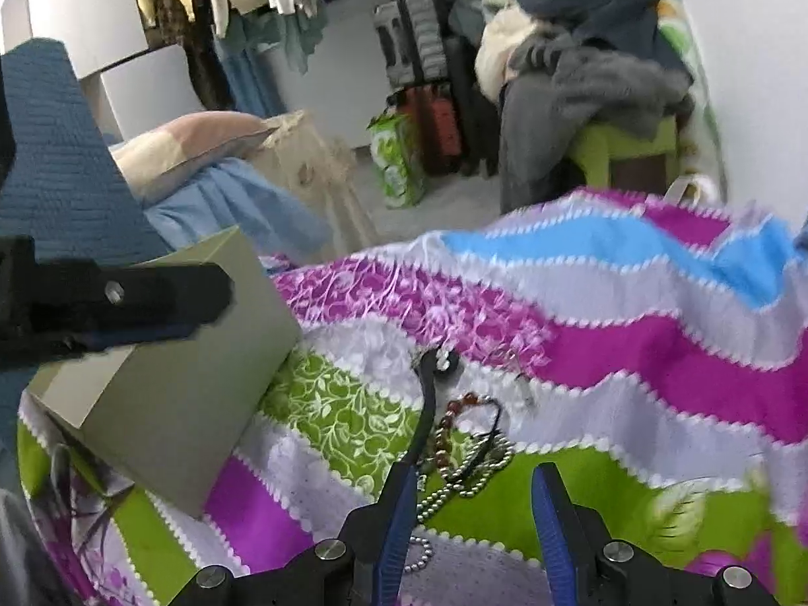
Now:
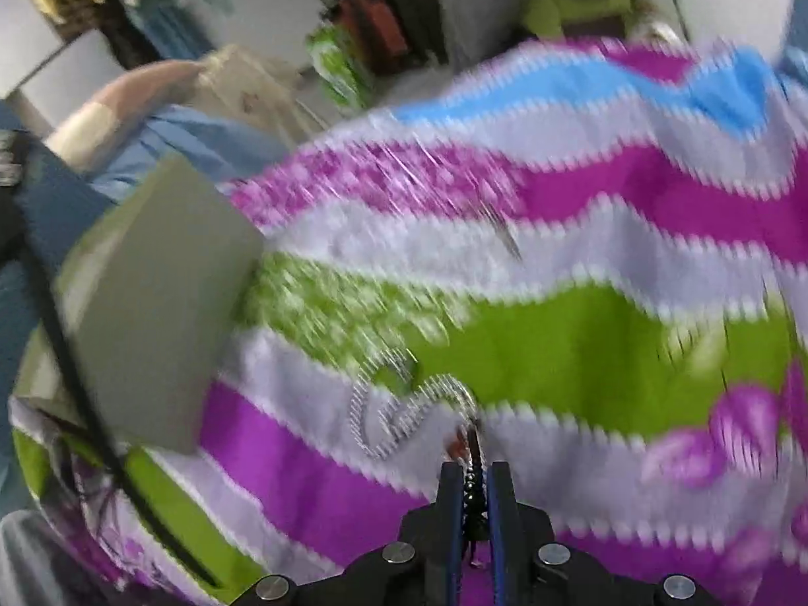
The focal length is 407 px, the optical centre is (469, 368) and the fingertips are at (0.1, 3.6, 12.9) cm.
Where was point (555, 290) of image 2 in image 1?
[560, 447]
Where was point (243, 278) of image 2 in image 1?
[276, 367]
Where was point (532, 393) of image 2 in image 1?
[524, 541]
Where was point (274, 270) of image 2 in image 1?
[308, 371]
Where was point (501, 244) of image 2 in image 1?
[519, 393]
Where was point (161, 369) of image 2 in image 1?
[184, 429]
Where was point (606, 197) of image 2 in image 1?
[621, 362]
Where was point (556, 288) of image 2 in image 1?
[561, 445]
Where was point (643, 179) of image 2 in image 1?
[657, 347]
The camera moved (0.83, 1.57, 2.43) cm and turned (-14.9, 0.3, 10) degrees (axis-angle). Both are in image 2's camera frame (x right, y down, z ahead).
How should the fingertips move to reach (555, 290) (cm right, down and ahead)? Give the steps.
Same point in image 1: (560, 447)
Lens distortion: too large to triangulate
Depth ≈ 18.1 cm
Right of the camera ≈ 3.9 cm
Down from the camera ≈ -3.6 cm
From the fingertips = (right, down, depth) − fingertips = (3.9, -3.6, 18.1) − (0.1, 3.6, 12.9) = (3.8, -7.2, 5.2) cm
Between the fingers? no
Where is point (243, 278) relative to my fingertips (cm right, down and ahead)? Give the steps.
Same point in image 1: (276, 367)
Lens distortion: too large to triangulate
Depth ≈ 26.3 cm
Right of the camera ≈ -16.8 cm
Down from the camera ≈ -6.7 cm
From the fingertips = (right, down, depth) − fingertips = (-16.8, -6.7, 26.3) − (0.1, 3.6, 12.9) = (-16.9, -10.3, 13.4) cm
Between the fingers? no
